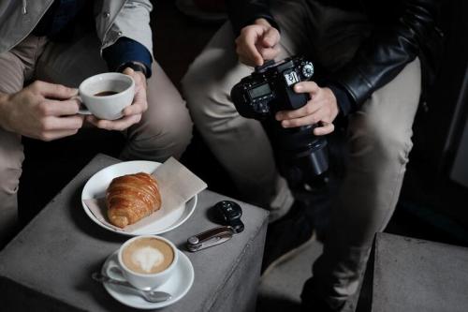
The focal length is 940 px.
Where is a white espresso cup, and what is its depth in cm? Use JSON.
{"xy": [148, 260], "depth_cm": 145.5}
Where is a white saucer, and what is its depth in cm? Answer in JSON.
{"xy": [168, 287], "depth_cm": 148.5}
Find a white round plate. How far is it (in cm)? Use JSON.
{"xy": [128, 169], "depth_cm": 168.3}
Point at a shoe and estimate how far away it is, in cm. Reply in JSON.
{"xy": [286, 237], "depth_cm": 209.7}
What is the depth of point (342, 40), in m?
1.958
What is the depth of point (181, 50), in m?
2.557
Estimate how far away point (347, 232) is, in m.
1.880
